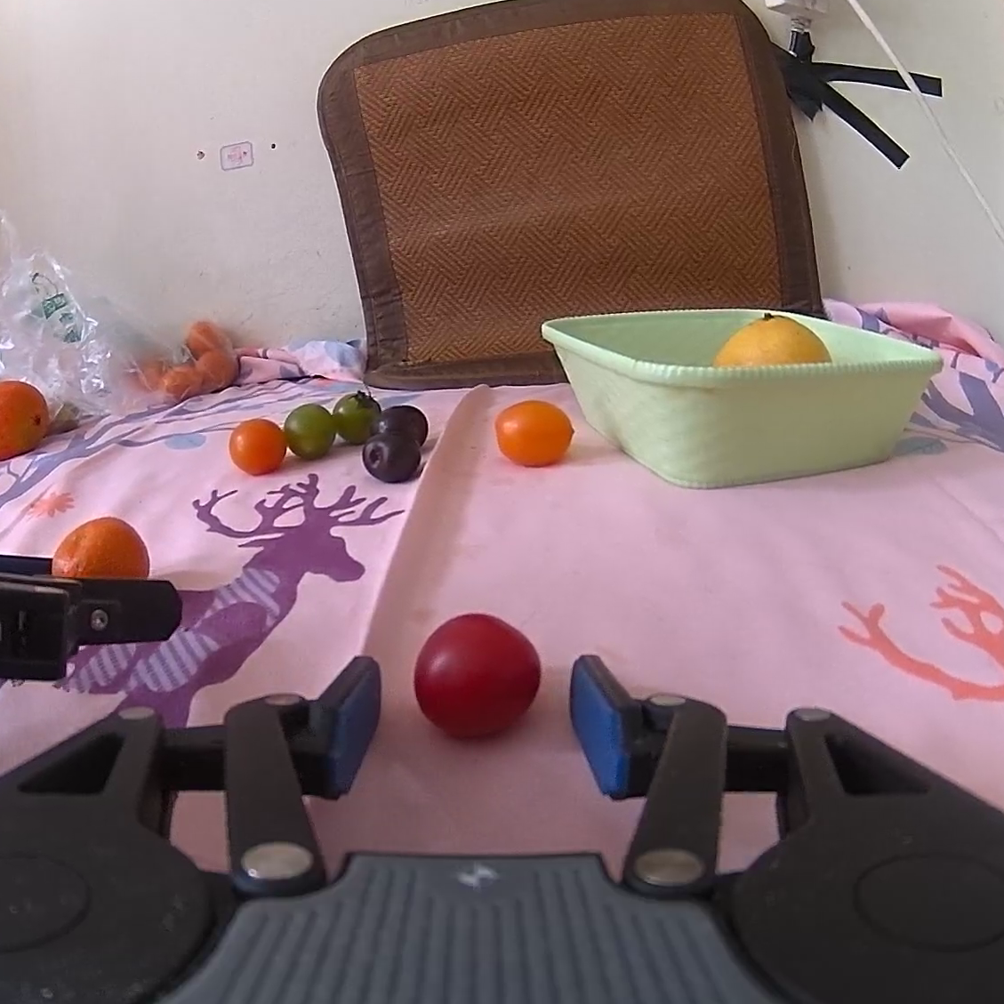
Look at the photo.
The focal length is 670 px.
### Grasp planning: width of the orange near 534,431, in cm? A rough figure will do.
It measures about 4 centimeters.

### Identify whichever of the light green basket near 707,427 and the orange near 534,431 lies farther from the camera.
Probably the orange.

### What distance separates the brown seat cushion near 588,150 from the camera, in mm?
It's 475 millimeters away.

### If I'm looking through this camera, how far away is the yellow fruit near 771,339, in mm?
Approximately 293 millimeters.

